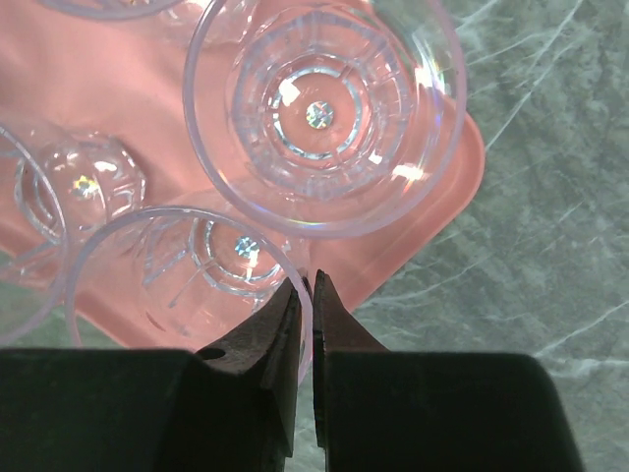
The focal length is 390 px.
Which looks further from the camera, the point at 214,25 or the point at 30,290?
the point at 30,290

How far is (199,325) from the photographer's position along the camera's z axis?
0.747 feet

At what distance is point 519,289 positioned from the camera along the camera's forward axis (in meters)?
0.234

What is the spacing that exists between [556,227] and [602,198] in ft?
0.100

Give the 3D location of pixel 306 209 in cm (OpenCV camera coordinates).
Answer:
(-0.9, -1.3, 21.1)

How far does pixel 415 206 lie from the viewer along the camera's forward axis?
0.213 m

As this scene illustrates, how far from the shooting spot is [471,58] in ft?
0.650

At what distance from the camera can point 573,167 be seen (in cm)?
21.6

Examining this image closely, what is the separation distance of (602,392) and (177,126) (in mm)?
315

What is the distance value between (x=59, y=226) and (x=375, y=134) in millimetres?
177

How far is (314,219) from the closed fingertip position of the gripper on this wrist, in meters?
0.068

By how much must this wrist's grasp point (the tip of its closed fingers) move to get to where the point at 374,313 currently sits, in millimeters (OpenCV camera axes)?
(37, 29, 83)

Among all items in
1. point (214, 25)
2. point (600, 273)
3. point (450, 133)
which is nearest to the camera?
point (214, 25)

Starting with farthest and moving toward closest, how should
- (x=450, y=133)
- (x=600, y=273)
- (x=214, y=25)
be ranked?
(x=600, y=273) > (x=450, y=133) > (x=214, y=25)

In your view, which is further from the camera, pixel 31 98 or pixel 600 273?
pixel 600 273

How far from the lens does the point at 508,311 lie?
9.35 inches

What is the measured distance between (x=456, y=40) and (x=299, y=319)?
0.171 meters

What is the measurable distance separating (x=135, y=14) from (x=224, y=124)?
0.064 metres

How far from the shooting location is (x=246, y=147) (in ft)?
0.661

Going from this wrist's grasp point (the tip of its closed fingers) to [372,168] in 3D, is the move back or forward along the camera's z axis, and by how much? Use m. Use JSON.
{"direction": "forward", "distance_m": 0.057}

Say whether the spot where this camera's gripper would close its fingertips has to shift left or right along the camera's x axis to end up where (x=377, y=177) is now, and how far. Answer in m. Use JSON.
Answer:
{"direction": "right", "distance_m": 0.035}

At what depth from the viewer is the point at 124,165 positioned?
0.200 metres

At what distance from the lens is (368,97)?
19.6 cm

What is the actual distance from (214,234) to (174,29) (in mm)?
103

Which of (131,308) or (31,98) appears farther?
(131,308)

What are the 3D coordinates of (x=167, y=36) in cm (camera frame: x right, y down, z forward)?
(-7.5, -9.5, 18.5)

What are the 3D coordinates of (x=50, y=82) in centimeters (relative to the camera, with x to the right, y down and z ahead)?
(-13.4, -7.5, 18.9)
